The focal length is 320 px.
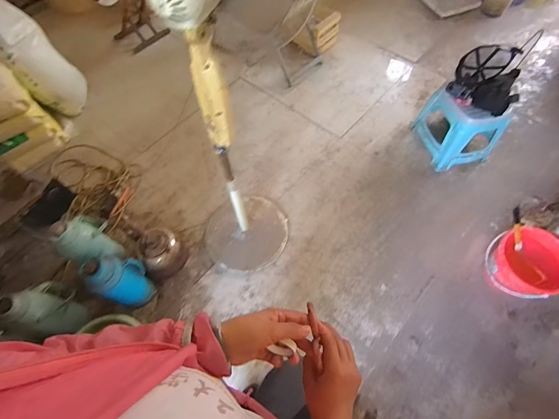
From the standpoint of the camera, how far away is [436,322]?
1.355m

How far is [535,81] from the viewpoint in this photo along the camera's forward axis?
206.9 centimetres

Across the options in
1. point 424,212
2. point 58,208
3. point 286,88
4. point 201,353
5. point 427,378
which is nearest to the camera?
point 201,353

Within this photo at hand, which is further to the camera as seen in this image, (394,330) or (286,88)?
(286,88)

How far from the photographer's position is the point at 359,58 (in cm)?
210.1

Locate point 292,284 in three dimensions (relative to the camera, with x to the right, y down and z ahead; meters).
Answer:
(0.058, 0.339, 1.437)

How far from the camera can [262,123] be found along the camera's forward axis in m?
1.936

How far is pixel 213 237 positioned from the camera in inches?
60.95

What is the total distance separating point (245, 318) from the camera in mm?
397

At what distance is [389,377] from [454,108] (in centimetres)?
124.7

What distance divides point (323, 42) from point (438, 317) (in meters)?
1.823

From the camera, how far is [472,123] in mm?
1482

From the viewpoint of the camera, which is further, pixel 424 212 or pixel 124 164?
pixel 124 164

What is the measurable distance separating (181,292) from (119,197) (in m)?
0.616

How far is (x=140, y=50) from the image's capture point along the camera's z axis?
2414 mm

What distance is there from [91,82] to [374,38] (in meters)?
2.087

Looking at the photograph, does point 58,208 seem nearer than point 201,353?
No

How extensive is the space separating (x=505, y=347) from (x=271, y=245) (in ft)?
3.452

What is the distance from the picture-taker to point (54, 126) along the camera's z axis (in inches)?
70.10

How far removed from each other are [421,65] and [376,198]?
1.113 m

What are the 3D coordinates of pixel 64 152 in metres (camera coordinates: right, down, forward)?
(-1.304, -0.346, 1.931)

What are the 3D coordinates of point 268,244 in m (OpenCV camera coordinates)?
(-0.052, 0.161, 1.488)

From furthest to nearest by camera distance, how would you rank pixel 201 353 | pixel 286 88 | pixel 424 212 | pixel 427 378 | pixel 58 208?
pixel 286 88
pixel 58 208
pixel 424 212
pixel 427 378
pixel 201 353
